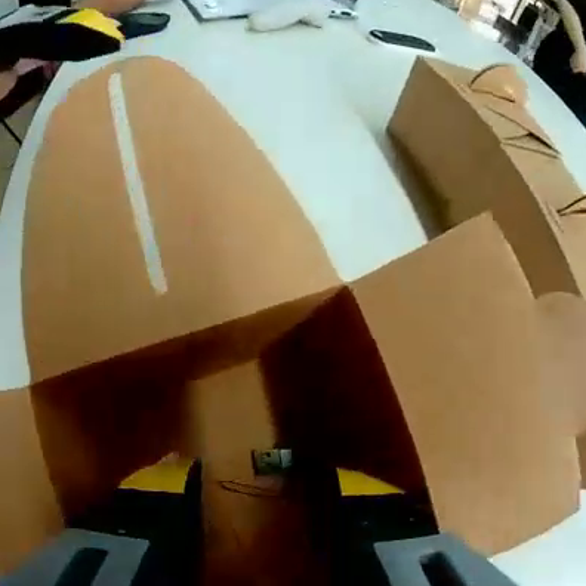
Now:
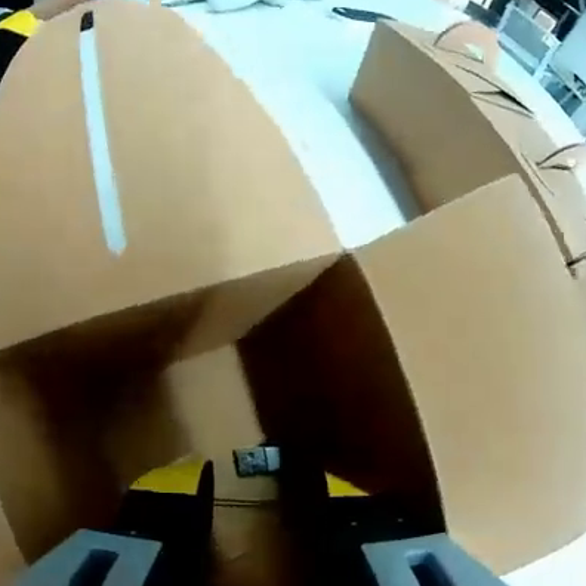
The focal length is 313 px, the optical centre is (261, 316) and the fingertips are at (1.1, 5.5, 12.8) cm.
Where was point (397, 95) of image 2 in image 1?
[431, 132]
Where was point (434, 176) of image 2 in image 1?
[459, 208]
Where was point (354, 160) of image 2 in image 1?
[383, 190]
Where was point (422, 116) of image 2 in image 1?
[453, 154]
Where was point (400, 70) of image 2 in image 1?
[436, 109]
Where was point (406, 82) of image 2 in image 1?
[440, 121]
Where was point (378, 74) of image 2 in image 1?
[414, 110]
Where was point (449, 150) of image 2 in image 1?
[476, 188]
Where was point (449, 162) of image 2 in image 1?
[474, 198]
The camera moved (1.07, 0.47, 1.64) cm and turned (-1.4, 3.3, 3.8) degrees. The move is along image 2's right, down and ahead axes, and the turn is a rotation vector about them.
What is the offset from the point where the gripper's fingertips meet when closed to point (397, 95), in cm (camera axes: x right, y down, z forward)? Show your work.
In image 1: (431, 132)
Lens distortion: too large to triangulate
Estimated depth ~ 15.2 cm
Right of the camera ~ 8.9 cm
Down from the camera ~ -14.5 cm
From the fingertips = (right, down, depth) - fingertips = (8.9, -14.5, 15.2) - (1.1, 5.5, 12.8) = (7.8, -20.0, 2.4) cm
Between the fingers? no
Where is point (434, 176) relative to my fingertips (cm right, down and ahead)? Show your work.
In image 1: (459, 208)
Lens distortion: too large to triangulate
Estimated depth ~ 15.5 cm
Right of the camera ~ 10.5 cm
Down from the camera ~ -8.5 cm
From the fingertips = (right, down, depth) - fingertips = (10.5, -8.5, 15.5) - (1.1, 5.5, 12.8) = (9.4, -14.0, 2.7) cm
Between the fingers? no
